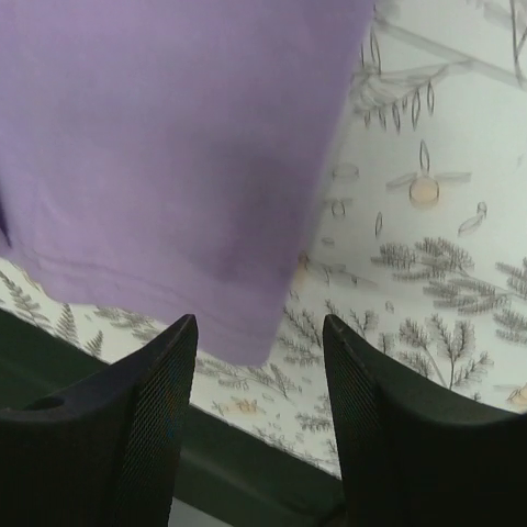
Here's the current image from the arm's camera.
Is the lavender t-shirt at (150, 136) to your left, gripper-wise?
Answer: yes
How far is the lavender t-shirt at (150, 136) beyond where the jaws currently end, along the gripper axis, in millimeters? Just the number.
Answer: 53
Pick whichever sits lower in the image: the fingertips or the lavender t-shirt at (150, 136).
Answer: the fingertips
